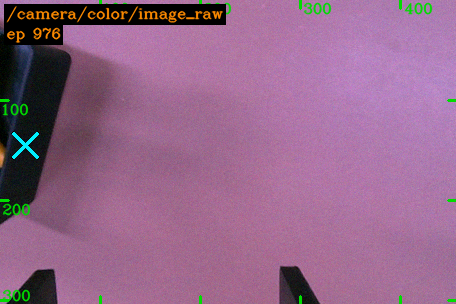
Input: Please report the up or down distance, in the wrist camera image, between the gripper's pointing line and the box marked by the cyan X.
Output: Up by 1.5 cm
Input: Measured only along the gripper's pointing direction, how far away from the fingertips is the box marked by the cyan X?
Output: Approximately 29.6 cm
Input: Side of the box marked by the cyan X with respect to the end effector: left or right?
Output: Left
